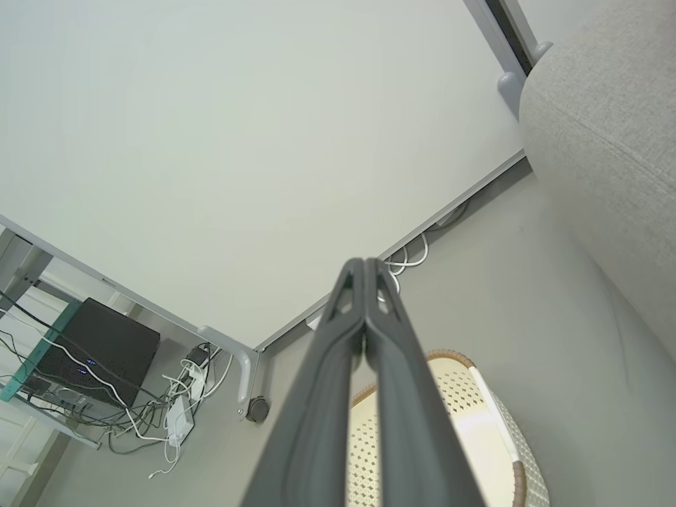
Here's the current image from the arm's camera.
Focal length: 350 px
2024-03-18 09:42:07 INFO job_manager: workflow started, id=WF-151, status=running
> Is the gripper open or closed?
The gripper is closed, with its fingertips together.
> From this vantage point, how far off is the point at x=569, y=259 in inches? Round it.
22
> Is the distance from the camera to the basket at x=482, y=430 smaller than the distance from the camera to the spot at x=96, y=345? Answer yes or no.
Yes
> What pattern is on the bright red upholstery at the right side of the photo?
The upholstery is plain grey, not red.
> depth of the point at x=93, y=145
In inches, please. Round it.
27
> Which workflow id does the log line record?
The log line records workflow id WF-151.
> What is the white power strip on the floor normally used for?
Plugging in several electrical devices
